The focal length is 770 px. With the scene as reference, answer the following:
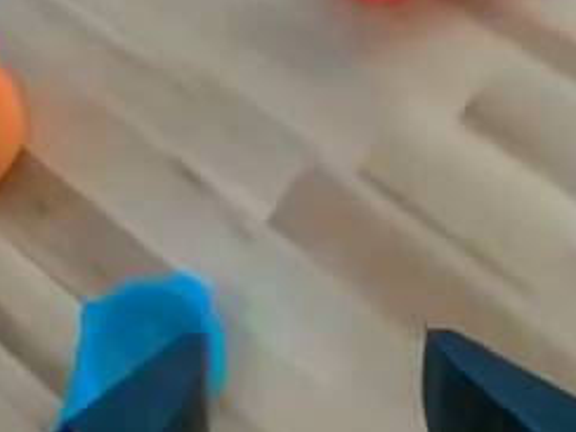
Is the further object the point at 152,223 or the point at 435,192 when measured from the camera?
the point at 152,223

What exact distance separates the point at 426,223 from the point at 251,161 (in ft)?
0.291

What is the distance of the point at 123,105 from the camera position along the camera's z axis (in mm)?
392

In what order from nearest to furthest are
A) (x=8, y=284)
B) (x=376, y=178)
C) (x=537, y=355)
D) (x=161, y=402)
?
(x=161, y=402) → (x=537, y=355) → (x=376, y=178) → (x=8, y=284)

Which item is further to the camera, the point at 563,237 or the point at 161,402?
the point at 563,237

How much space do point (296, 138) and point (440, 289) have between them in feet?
0.324

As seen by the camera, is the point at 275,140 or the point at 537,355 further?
the point at 275,140

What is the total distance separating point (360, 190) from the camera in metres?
0.363

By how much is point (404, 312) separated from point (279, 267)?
62 millimetres

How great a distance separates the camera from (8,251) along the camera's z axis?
394mm

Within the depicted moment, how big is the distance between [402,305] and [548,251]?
0.068 m

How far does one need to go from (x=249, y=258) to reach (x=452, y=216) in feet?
0.318

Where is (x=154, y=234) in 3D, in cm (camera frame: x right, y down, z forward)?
(-6.7, 0.9, 37.9)

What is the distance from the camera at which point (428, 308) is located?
34.9 centimetres

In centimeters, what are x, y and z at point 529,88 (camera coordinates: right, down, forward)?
(11.0, -5.8, 35.5)

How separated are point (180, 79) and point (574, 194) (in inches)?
7.71

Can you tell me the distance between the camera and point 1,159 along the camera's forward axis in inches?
14.93

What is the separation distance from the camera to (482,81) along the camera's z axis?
0.359 m

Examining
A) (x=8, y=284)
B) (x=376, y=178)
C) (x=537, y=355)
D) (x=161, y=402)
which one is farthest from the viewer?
(x=8, y=284)

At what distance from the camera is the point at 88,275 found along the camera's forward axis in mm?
383

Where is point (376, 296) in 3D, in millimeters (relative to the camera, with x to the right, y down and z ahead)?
(40, 37, 354)

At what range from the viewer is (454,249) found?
35.1 centimetres

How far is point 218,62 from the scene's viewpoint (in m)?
0.385
